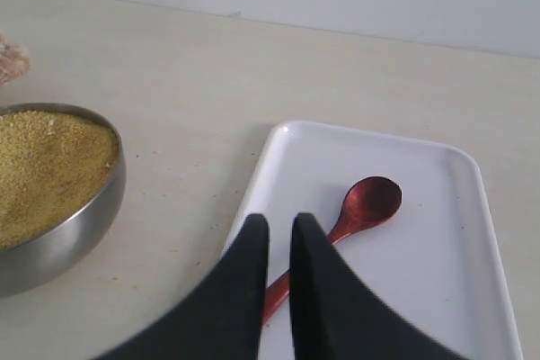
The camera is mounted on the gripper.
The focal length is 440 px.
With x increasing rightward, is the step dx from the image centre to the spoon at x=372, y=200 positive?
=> Yes.
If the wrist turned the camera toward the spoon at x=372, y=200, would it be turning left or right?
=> Right.
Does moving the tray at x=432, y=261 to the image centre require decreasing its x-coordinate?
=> Yes.
